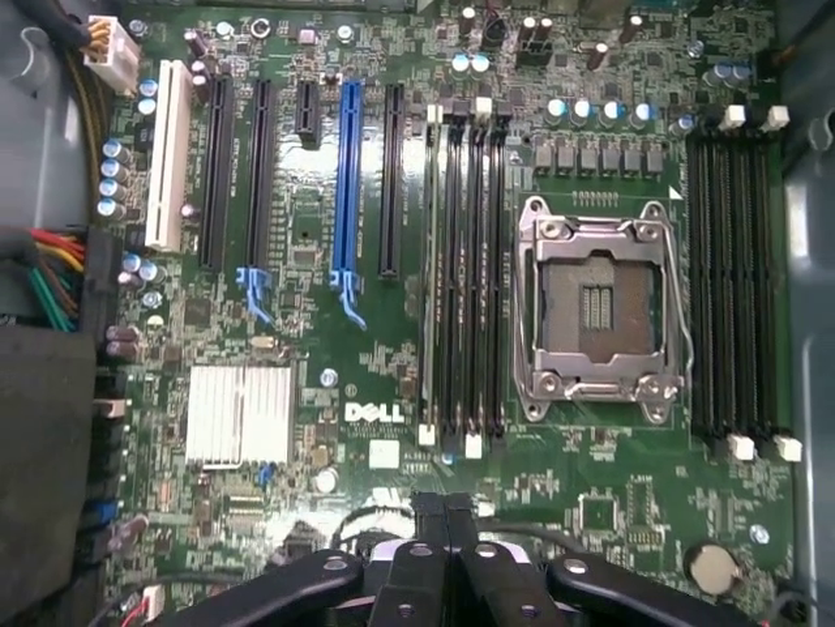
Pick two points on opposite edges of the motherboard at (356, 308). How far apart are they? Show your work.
Physical size: about 30.9 cm
Endpoints: (119, 308), (786, 308)
Size in the image = 786 - 119 = 667 px
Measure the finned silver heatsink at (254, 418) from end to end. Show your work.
Physical size: about 4.5 cm
Endpoints: (187, 417), (292, 419)
Size in the image = sqrt((292 - 187)^2 + (419 - 417)^2) = 105 px
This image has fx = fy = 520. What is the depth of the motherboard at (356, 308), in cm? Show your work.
Distance = focal length * physical size / size in the image = 520 * 30.9 / 667 = 24.1 cm
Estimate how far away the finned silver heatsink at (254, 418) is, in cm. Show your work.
Distance = focal length * physical size / size in the image = 520 * 4.5 / 105 = 22.3 cm
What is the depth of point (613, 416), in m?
0.233
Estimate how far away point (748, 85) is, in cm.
24.7
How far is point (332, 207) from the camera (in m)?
0.241
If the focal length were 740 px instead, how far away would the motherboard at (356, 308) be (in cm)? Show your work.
Distance = focal length * physical size / size in the image = 740 * 30.9 / 667 = 34.3 cm
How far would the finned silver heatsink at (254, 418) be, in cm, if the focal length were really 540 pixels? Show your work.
Distance = focal length * physical size / size in the image = 540 * 4.5 / 105 = 23.1 cm
